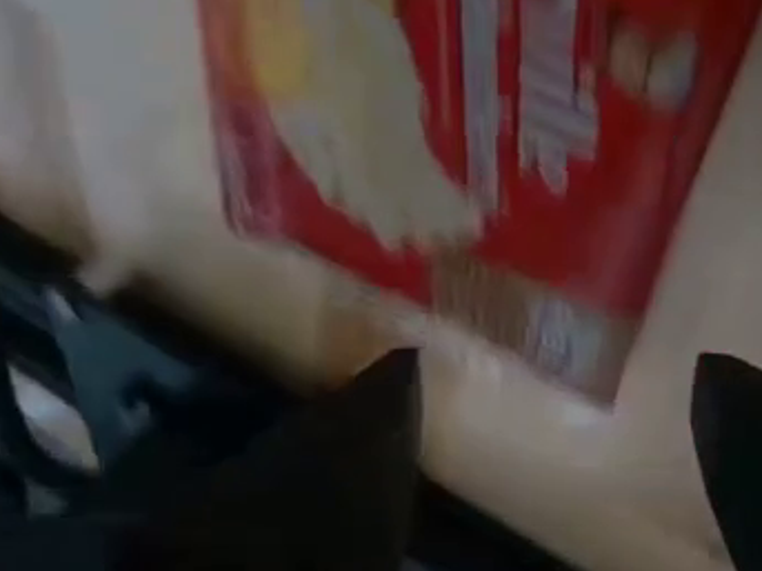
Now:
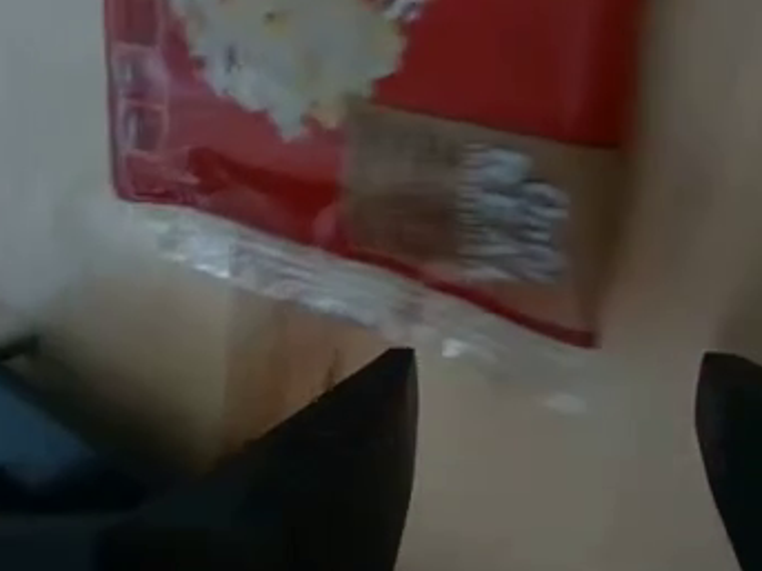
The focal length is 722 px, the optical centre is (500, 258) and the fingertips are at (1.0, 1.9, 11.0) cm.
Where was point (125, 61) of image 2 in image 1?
[234, 146]
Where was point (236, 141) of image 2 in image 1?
[340, 236]
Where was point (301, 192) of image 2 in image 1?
[393, 276]
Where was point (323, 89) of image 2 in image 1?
[416, 228]
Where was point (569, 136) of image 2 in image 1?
[607, 306]
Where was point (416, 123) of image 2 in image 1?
[492, 271]
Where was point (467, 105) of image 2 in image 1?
[532, 270]
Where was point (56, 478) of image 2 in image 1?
[189, 395]
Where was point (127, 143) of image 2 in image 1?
[239, 205]
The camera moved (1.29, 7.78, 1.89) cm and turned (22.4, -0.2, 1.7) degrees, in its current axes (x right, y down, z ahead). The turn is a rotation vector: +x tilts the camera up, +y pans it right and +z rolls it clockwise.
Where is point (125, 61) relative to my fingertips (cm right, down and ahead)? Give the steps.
Match in image 1: (234, 146)
Lens distortion: small
Without the rotation = (234, 146) rotated by (-22.4, 0.2, -1.7) degrees = (233, 441)
Parallax in y = 441 - 61 = 380 px
Pixels from centre = 441 - 258 = 183 px
Depth = (focal length * move down - pixels from centre * move ahead) / parallax = (722 * 7.78 - 183 * 1.89) / 380 = (5617.16 - 345.87) / 380 = 5271.29 / 380 = 13.9 cm
Right of the camera = (x - centre x) * depth / focal length = (125 - 500) * 13.9 / 722 = -7.2 cm
Down from the camera = (y - centre y) * depth / focal length = (61 - 258) * 13.9 / 722 = -3.8 cm
From the fingertips = (right, down, depth) - fingertips = (-7.2, -3.8, 13.9) - (1.0, 1.9, 11.0) = (-8.2, -5.7, 2.9) cm
Would closing now pinch that exact spot? no
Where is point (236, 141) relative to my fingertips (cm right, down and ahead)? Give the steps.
Match in image 1: (340, 236)
Lens distortion: small
Without the rotation = (340, 236) rotated by (-22.4, 0.2, -1.7) degrees = (335, 535)
Parallax in y = 535 - 141 = 394 px
Pixels from centre = 535 - 258 = 277 px
Depth = (focal length * move down - pixels from centre * move ahead) / parallax = (722 * 7.78 - 277 * 1.89) / 394 = (5617.16 - 523.53) / 394 = 5093.63 / 394 = 12.9 cm
Right of the camera = (x - centre x) * depth / focal length = (236 - 500) * 12.9 / 722 = -4.7 cm
Down from the camera = (y - centre y) * depth / focal length = (141 - 258) * 12.9 / 722 = -2.1 cm
From the fingertips = (right, down, depth) - fingertips = (-4.7, -2.1, 12.9) - (1.0, 1.9, 11.0) = (-5.7, -4.0, 1.9) cm
Would closing now pinch that exact spot? no
